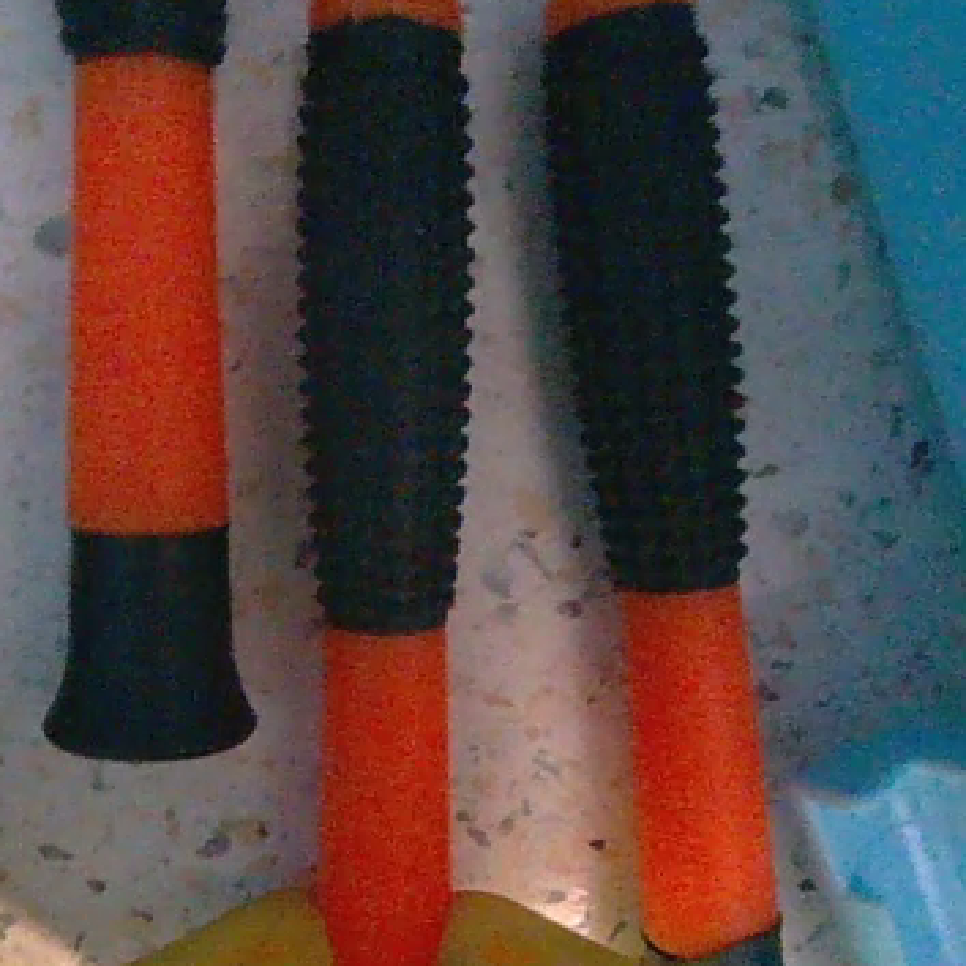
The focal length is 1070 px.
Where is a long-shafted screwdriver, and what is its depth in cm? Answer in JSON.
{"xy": [634, 162], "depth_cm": 7.8}
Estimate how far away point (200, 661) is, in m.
0.08
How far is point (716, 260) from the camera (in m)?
0.08
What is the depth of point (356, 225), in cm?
7.4
